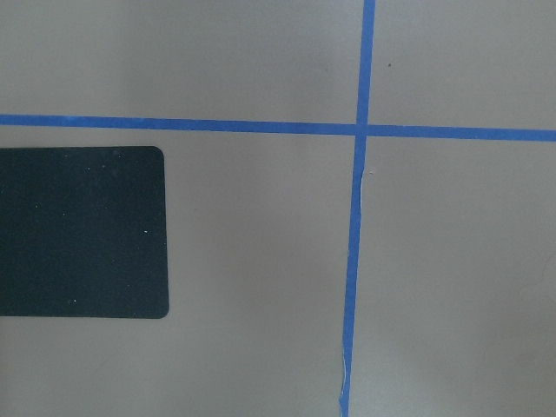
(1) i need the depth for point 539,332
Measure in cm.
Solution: around 37.5 cm
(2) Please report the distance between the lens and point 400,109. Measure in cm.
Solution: around 35.7 cm
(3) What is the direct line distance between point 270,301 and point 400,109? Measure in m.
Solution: around 0.214 m
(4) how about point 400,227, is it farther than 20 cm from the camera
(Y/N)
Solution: Y
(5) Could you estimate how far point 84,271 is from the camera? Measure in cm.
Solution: around 38.7 cm
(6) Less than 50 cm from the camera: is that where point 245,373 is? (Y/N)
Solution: Y
